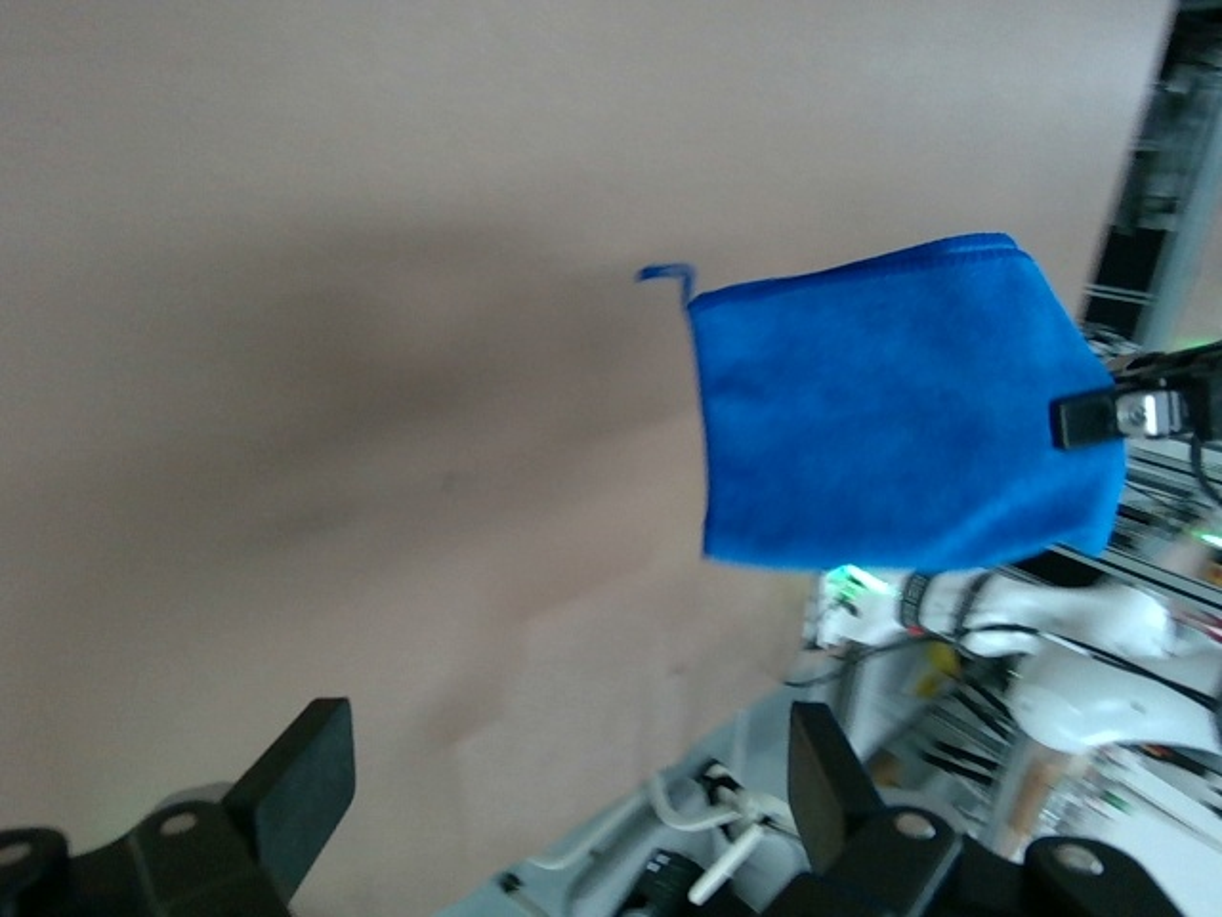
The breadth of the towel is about 0.202 m.
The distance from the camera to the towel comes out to 0.412 m.
